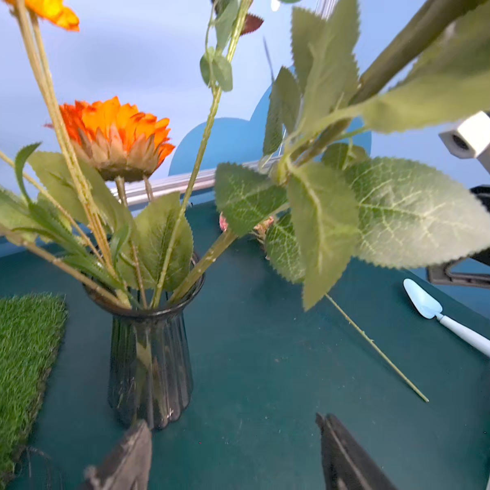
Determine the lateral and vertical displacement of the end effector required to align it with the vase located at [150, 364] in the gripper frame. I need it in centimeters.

7.8 cm to the left, 10.3 cm down

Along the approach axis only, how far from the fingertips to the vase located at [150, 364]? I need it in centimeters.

12.5 cm

